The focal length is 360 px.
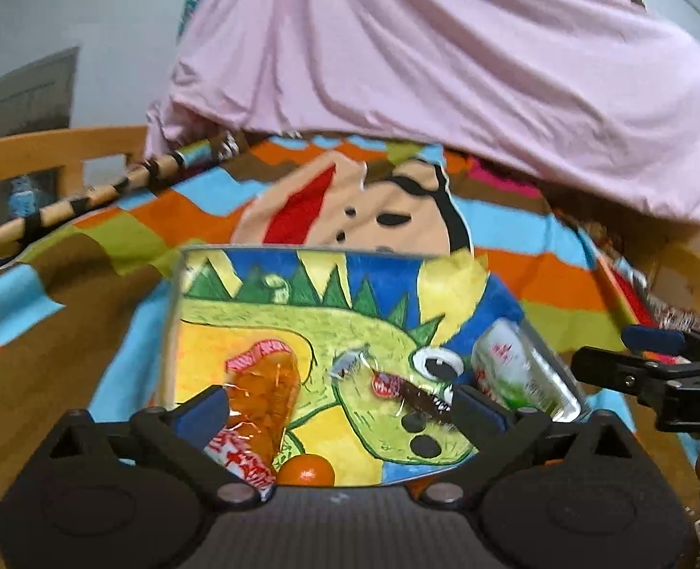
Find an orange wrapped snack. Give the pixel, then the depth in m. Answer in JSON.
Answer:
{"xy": [264, 397], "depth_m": 0.214}

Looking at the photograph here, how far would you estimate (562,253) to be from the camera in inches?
18.57

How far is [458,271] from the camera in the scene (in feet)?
1.390

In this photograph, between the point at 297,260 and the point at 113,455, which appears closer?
the point at 113,455

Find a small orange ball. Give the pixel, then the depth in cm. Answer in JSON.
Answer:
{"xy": [307, 469], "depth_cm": 18.3}

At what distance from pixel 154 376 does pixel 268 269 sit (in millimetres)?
169

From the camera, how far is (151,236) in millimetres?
326

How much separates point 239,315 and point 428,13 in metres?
0.698

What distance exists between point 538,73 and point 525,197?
9.83 inches

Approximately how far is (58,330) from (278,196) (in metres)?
0.304

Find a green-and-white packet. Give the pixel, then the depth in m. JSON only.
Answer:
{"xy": [511, 369], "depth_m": 0.256}

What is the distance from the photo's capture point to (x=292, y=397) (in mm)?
240

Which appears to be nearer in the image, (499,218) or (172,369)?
(172,369)

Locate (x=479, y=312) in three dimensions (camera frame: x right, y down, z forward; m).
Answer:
(0.151, 0.032, 0.394)

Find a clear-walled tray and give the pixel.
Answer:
[288, 254]

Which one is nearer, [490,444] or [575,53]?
[490,444]

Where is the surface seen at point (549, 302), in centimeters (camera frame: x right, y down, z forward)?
(26.5, 2.1, 42.1)

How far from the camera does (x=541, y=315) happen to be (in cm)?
40.4

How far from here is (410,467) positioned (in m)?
0.226

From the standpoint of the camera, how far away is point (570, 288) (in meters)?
0.440

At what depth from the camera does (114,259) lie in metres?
0.265

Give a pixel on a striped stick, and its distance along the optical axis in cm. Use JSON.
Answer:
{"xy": [89, 200], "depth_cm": 33.4}
